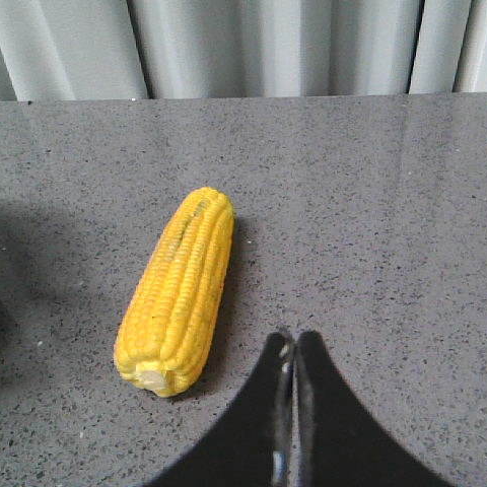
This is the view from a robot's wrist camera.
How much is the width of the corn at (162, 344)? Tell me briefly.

Around 5 cm, I'd say.

